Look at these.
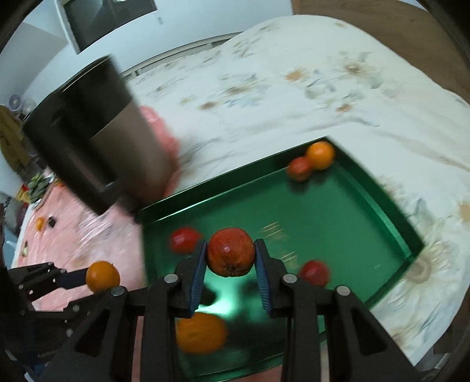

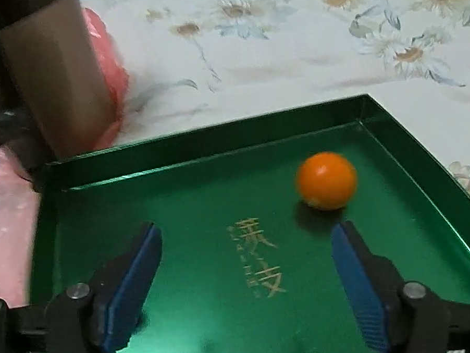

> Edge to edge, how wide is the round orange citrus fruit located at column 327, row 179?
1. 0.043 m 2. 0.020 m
1.
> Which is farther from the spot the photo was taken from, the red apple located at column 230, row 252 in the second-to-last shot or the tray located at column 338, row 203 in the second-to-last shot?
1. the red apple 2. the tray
2.
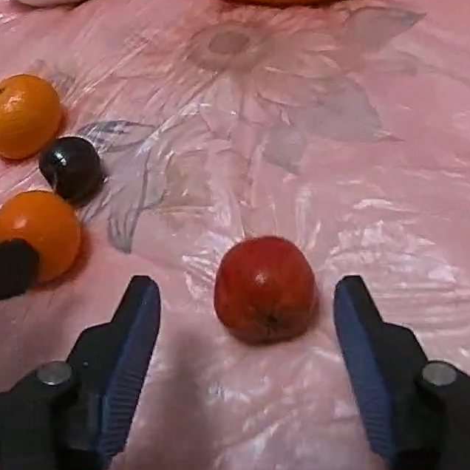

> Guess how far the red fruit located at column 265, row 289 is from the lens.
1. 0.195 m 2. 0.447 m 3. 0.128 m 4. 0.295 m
3.
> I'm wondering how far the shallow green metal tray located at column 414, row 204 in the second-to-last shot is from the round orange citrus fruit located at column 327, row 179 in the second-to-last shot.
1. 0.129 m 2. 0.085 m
2.
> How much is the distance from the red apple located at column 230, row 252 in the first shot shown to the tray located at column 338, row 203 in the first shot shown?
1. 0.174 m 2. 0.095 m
1.
